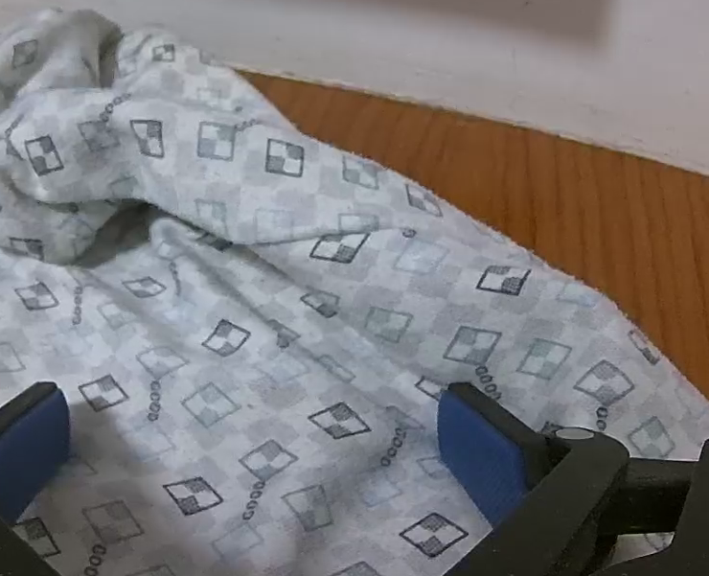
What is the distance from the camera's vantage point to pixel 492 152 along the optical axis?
10.70 inches

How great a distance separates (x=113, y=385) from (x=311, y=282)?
0.048 m

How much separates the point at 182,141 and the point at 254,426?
0.070m

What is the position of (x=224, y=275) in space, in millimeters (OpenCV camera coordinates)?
(-30, -3, 165)

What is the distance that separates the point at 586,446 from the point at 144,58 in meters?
0.164

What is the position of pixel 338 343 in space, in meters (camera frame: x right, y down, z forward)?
(-0.003, 0.012, 0.154)

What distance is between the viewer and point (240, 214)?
0.526ft

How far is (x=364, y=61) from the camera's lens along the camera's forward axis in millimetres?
288

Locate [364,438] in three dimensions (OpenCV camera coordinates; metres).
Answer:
(0.003, 0.032, 0.150)

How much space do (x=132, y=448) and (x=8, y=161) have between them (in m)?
0.088

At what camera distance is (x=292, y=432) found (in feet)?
0.496

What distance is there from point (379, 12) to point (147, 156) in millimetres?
145

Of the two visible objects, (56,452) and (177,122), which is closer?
(56,452)

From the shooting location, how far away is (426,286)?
148 mm

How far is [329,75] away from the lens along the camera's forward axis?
11.63 inches

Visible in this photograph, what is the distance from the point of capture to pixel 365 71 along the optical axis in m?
0.291

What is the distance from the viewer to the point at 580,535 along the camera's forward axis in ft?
0.253

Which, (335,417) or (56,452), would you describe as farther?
(335,417)

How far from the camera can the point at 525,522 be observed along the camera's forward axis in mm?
77

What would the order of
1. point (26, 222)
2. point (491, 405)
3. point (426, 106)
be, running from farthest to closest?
1. point (426, 106)
2. point (26, 222)
3. point (491, 405)

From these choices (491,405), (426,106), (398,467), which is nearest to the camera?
(491,405)

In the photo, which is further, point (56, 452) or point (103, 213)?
point (103, 213)

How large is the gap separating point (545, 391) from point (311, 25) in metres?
0.203
